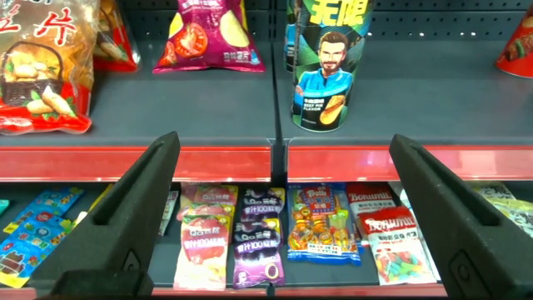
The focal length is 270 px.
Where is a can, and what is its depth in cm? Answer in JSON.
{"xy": [331, 20], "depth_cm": 22.6}
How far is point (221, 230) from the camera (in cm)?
63.9
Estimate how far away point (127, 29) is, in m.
0.424
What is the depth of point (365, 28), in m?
0.242
